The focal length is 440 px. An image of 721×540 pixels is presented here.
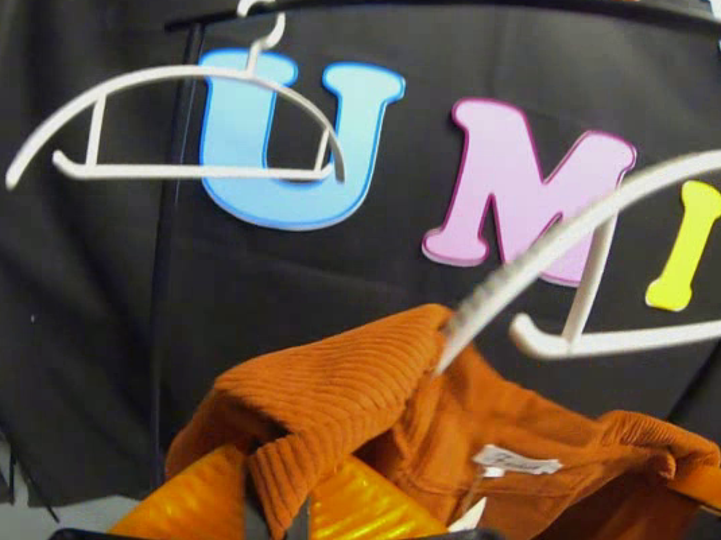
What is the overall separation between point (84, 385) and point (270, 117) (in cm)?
76.9

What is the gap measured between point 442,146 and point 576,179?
0.776ft

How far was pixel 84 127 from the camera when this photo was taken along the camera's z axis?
604mm

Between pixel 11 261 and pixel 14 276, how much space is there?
0.122 feet

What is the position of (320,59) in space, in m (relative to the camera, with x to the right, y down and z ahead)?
(-0.050, -0.369, 0.593)

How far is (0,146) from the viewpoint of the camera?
58.0 cm

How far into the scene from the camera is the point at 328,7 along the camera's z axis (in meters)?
0.24

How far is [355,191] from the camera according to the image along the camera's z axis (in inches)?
25.64

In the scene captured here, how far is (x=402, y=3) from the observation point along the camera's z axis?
21.7 centimetres

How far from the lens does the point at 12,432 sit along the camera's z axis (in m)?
0.74

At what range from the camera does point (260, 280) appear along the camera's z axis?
0.70m

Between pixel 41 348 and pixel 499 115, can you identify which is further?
pixel 41 348

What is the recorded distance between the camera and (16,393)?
750 mm

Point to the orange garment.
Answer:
(496, 415)

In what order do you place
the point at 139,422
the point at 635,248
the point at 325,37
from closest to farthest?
the point at 325,37 → the point at 635,248 → the point at 139,422

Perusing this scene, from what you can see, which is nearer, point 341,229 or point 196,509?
point 196,509

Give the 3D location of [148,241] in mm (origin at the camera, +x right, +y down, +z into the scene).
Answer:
(-366, -52, 682)

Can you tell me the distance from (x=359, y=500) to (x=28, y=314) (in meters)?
0.93
